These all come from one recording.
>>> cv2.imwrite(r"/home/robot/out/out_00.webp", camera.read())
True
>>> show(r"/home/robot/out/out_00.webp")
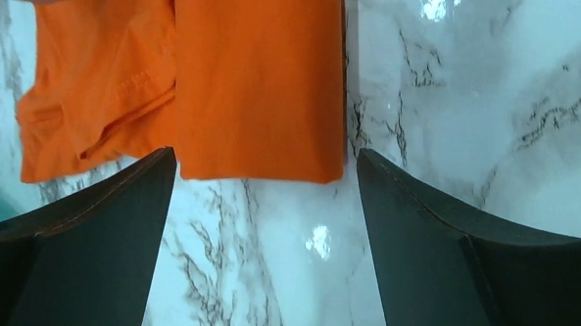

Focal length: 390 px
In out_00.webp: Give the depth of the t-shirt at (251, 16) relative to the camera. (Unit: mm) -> 178 millimetres
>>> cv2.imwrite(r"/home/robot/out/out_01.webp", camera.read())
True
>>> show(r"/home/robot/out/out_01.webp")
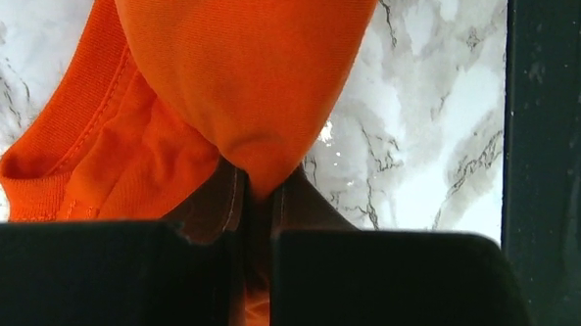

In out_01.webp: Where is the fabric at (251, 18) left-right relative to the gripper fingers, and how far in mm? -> left: 1 millimetre
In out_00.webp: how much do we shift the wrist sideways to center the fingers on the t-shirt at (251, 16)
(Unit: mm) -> left: 8 millimetres
